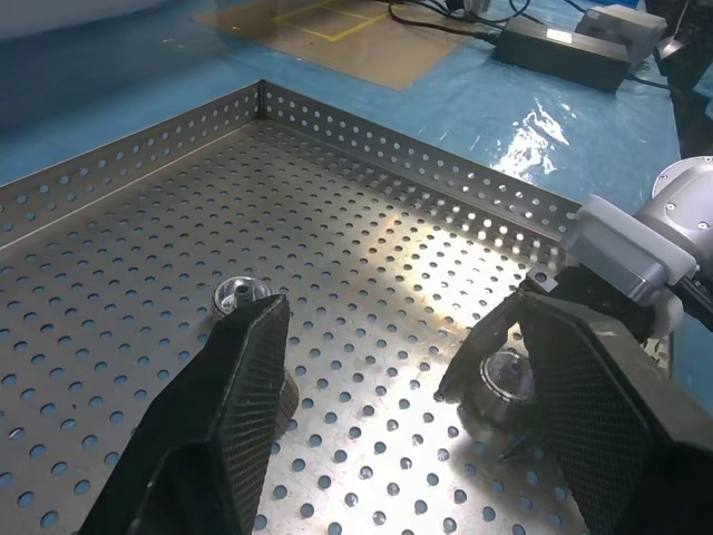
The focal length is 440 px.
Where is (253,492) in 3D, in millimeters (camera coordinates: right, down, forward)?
(-17, 38, 74)

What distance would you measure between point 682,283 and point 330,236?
0.222m

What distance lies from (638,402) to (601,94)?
29.02 inches

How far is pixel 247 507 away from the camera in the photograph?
0.233 ft

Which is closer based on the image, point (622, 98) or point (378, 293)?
point (378, 293)

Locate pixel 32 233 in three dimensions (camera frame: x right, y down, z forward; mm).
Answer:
(-227, -27, 303)

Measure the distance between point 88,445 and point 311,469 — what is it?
0.350 feet

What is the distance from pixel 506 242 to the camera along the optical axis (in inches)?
13.81

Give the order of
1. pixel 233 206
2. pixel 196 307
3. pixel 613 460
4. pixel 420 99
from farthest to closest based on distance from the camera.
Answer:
pixel 420 99, pixel 233 206, pixel 196 307, pixel 613 460

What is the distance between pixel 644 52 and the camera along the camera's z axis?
0.723 meters

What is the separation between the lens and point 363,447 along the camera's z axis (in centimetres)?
21.8

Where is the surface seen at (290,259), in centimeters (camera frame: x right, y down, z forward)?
(-4.6, -0.9, 31.5)

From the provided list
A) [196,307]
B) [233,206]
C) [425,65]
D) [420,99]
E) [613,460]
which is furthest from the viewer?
[425,65]

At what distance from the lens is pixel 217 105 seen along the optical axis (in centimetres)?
40.1

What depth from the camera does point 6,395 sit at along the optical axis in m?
0.216

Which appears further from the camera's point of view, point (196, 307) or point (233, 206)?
point (233, 206)

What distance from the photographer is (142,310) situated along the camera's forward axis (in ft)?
0.869

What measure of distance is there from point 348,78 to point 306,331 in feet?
1.396

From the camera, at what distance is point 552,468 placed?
0.222 m

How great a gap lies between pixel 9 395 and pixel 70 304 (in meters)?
0.062

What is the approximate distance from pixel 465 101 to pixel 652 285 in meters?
0.442

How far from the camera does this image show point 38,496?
185mm

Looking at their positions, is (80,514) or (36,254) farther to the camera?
(36,254)
